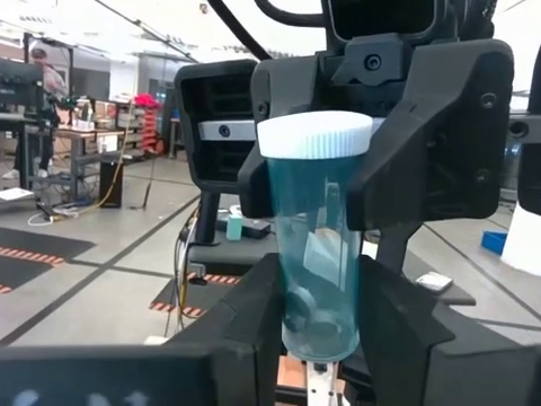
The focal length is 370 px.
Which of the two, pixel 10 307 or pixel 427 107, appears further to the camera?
pixel 10 307

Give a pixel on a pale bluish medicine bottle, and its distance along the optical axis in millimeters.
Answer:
(313,265), 86 millimeters

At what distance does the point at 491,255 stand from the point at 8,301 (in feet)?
15.502

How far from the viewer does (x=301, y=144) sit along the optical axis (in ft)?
0.250

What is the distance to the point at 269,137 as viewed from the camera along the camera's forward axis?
0.262 ft

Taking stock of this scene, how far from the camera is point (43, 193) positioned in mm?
4037

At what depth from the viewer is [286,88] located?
0.138 metres

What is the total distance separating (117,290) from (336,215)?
9.026ft

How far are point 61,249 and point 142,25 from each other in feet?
11.633

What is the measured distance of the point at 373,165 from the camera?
84 millimetres

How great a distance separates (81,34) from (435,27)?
232.64 inches

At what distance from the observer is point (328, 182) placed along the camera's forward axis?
0.261 ft

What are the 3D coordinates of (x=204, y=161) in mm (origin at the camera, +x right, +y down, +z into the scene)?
(-33, -21, 188)

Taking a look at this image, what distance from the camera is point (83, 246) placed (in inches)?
125.02

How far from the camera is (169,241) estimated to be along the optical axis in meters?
3.494

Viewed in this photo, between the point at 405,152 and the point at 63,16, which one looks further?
the point at 63,16

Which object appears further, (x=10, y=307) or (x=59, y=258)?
(x=59, y=258)

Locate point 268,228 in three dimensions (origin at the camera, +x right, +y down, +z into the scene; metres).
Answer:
(-0.003, 0.071, 1.021)
